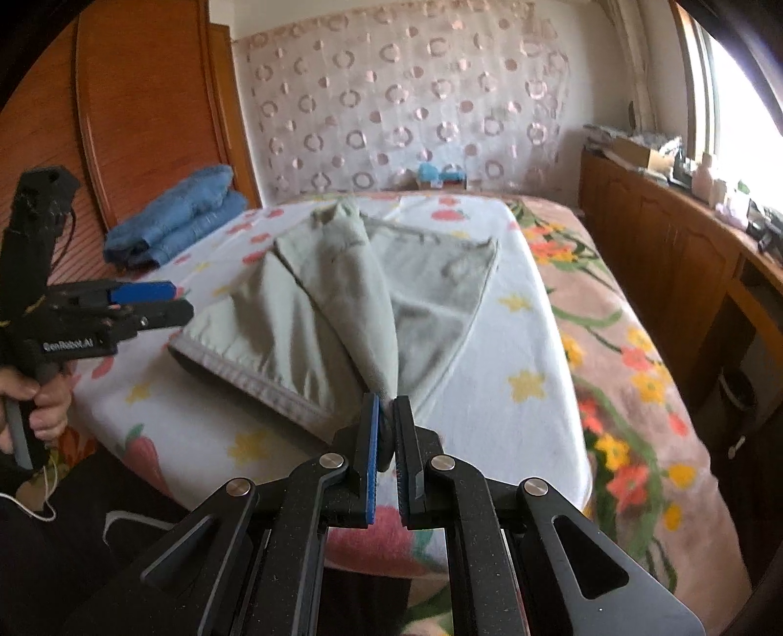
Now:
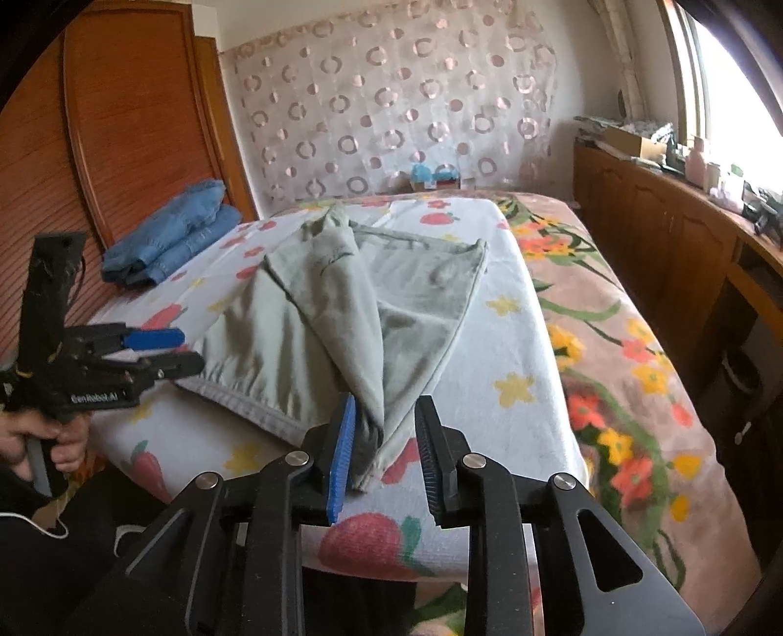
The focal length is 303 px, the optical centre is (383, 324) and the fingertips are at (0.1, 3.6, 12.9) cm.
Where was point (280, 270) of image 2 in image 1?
[290, 255]
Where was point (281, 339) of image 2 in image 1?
[291, 323]
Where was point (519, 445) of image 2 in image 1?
[532, 441]
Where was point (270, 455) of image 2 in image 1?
[278, 443]
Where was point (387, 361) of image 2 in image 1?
[401, 350]
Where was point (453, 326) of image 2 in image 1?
[467, 320]
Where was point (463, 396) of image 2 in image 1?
[476, 390]
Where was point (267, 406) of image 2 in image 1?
[281, 386]
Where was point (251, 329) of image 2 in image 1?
[260, 311]
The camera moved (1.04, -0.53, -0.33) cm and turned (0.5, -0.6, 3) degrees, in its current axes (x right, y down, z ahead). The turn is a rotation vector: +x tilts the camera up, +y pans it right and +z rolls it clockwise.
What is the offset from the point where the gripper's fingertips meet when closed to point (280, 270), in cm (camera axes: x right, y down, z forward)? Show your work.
Same point in image 1: (290, 255)
Lens distortion: small
Corrected for the turn = (290, 255) rotated by (-0.5, 0.6, -3) degrees = (290, 263)
Parallax in x = 290 - 280 = 10 px
Pixels from centre = 290 - 383 = -93 px
Depth = (focal length * move right - pixels from centre * move ahead) / parallax = (303 * 1.04 - (-93) * (-0.33)) / 10 = (315.12 - 30.69) / 10 = 284.43 / 10 = 28.4 cm
Right of the camera: about -10.2 cm
Down from the camera: about -5.4 cm
Offset = (right, down, depth) - fingertips = (-10.2, -5.4, 28.4) - (0.1, 3.6, 12.9) = (-10.3, -9.0, 15.5) cm
Between the fingers? no
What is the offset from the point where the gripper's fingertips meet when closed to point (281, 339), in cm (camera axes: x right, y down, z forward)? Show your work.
Same point in image 1: (291, 323)
Lens distortion: too large to triangulate
Estimated depth: about 21.2 cm
Right of the camera: about -7.5 cm
Down from the camera: about 1.1 cm
Offset = (right, down, depth) - fingertips = (-7.5, 1.1, 21.2) - (0.1, 3.6, 12.9) = (-7.6, -2.5, 8.3) cm
Between the fingers? no
